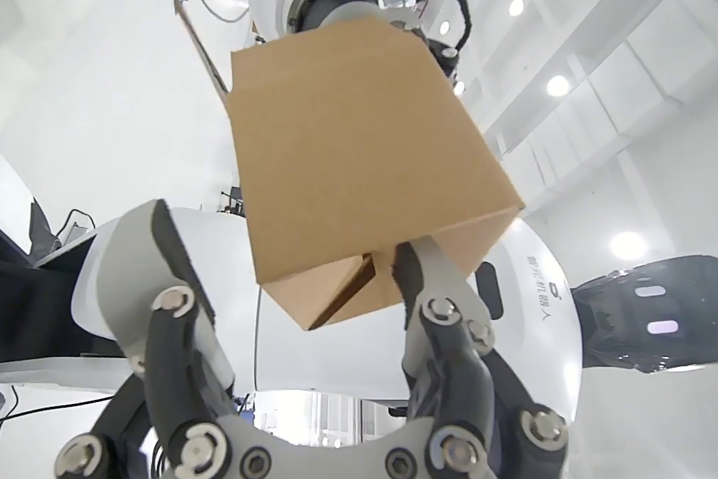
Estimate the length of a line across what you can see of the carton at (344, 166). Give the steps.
Actual size ~ 8.4 cm
Edge pixels: (244, 199), (475, 124)
Size in pixels = sqrt((475 - 244)**2 + (199 - 124)**2) = 243 px
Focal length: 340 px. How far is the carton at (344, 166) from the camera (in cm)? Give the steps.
Distance from the camera = focal length * actual size / size in pixels = 340 * 8.4 / 243 = 11.8 cm
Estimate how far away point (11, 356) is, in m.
0.551
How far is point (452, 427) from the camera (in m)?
0.063
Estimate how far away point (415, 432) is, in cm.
6.5
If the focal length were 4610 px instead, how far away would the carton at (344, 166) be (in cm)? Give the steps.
Distance from the camera = focal length * actual size / size in pixels = 4610 * 8.4 / 243 = 159.4 cm
